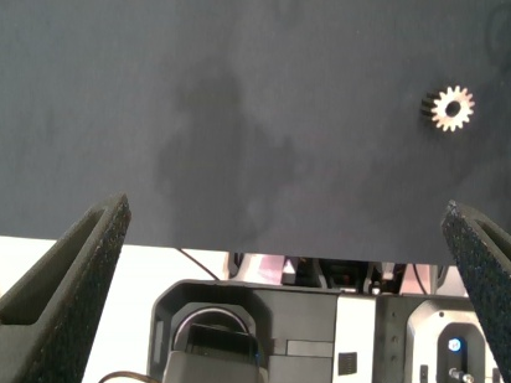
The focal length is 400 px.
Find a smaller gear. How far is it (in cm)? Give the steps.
Position in the image: (447, 105)
Edges: (429, 116), (473, 101)
Size in pixels = sqrt((473 - 429)**2 + (116 - 101)**2) = 46 px
Physical size ~ 4.3 cm
Distance = focal length * physical size / size in pixels = 400 * 4.3 / 46 = 37.4 cm
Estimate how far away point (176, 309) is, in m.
0.490
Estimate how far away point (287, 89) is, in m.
0.388
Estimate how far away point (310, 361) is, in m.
0.510
